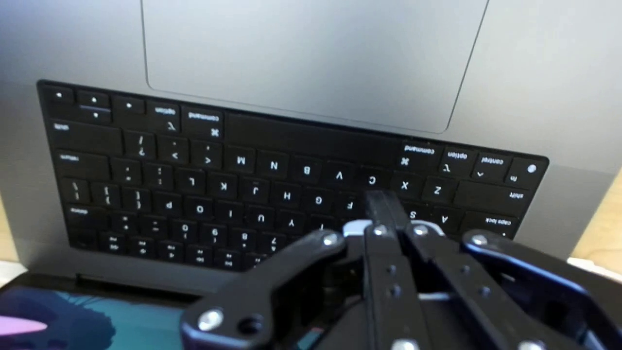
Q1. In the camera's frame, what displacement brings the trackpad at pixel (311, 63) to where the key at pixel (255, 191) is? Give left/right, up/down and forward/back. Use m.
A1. Left: 0.034 m / down: 0.066 m / forward: 0.035 m

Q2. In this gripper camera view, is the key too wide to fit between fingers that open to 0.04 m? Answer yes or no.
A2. No

